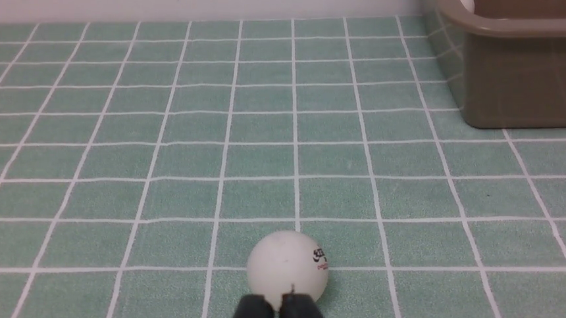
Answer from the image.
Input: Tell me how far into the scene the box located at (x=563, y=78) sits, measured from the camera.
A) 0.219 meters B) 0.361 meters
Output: B
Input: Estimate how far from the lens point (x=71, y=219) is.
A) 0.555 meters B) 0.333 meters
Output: B
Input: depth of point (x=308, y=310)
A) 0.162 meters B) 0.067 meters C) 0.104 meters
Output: C
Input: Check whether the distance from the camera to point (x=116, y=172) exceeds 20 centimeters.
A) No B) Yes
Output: B
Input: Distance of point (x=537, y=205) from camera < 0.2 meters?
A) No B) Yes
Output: A
